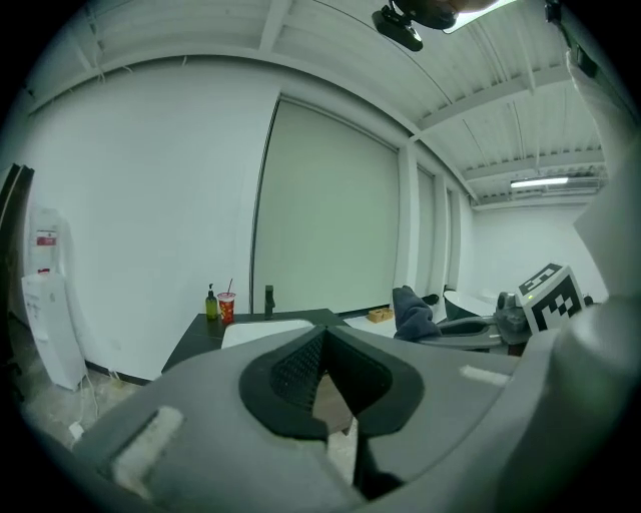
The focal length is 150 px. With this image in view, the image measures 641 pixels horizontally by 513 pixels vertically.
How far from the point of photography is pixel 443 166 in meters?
1.878

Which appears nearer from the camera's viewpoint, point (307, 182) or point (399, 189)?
point (307, 182)

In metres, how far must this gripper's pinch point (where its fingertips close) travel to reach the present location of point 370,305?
1.582

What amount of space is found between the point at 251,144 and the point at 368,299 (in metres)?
1.647

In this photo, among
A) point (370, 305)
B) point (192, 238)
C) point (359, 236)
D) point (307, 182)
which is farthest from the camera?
point (370, 305)

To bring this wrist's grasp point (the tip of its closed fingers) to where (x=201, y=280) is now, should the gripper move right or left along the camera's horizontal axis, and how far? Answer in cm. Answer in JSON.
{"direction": "left", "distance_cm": 67.9}

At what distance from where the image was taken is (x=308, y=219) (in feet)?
3.848

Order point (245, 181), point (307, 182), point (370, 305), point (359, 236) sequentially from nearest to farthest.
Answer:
1. point (245, 181)
2. point (307, 182)
3. point (359, 236)
4. point (370, 305)

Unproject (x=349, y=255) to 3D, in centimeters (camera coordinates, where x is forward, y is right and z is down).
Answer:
(135.4, 24.1, 2.3)

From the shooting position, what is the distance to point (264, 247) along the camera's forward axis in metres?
1.055

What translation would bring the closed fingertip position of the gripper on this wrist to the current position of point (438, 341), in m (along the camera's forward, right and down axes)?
(0.012, 0.113, 0.039)

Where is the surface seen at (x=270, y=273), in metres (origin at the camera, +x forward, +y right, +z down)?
(1.084, -0.382, 0.145)

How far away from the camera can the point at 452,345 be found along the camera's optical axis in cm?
10.8

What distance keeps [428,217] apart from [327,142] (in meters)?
1.773

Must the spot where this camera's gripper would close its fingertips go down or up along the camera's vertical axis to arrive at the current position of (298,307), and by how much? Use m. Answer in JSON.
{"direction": "down", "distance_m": 0.388}

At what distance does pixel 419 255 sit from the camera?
73.45 inches

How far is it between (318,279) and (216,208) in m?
0.895

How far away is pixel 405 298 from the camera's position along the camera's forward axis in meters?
0.175

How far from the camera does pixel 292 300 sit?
1.167 meters

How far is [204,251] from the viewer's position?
70.9 cm

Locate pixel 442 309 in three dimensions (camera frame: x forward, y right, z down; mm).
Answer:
(1987, 1933, 901)

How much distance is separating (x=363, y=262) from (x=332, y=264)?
34.2cm

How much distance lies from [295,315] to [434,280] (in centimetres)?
223.0

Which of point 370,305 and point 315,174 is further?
point 370,305

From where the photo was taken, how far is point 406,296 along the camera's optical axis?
17.6cm

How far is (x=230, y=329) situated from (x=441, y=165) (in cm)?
317.0

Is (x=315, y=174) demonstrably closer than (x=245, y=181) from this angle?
No
